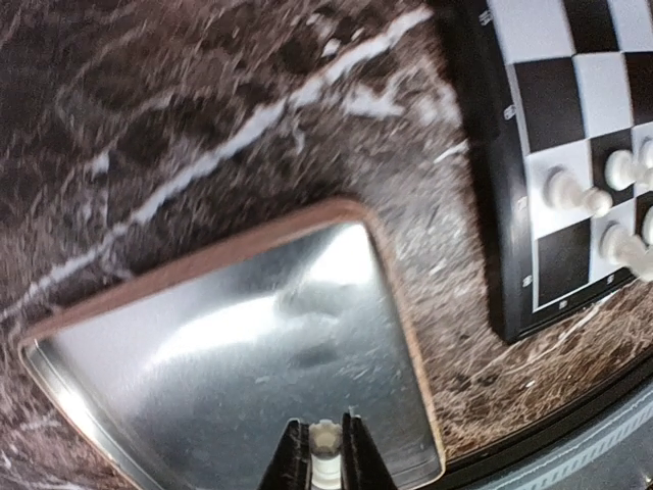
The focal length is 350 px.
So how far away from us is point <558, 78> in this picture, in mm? 92 mm
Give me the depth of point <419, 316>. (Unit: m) 0.138 m
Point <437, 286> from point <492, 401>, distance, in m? 0.088 m
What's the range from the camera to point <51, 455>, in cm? 16.1 cm
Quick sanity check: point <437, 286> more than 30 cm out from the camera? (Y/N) N
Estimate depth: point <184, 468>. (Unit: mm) 162 mm
